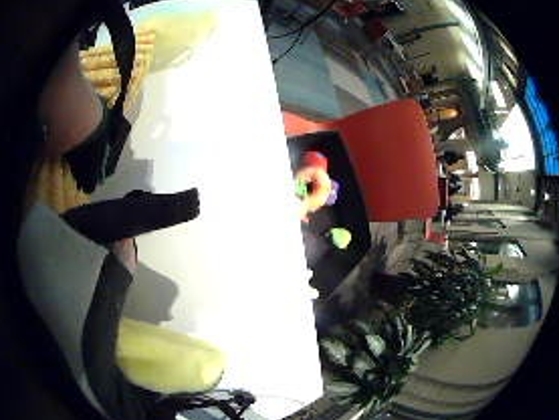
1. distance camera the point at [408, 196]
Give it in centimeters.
34.7 centimeters
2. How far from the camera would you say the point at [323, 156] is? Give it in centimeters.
42.2 centimeters
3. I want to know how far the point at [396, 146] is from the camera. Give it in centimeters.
33.2 centimeters
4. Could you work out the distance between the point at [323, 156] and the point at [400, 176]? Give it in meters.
0.233 meters
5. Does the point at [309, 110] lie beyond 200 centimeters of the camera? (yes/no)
No
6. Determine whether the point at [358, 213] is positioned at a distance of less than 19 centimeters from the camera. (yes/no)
No
